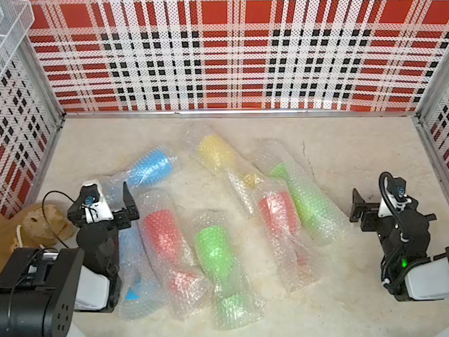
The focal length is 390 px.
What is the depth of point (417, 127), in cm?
122.2
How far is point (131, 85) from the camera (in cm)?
121.1
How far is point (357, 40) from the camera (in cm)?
109.2
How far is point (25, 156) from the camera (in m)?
1.099
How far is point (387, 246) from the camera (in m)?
0.786
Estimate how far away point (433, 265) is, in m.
0.621
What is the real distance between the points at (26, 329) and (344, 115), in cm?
109.2
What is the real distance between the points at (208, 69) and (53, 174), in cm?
54.7
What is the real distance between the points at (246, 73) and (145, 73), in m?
0.309
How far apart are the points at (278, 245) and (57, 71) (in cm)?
81.4
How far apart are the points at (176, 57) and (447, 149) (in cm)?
85.4
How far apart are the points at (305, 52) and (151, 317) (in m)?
0.813
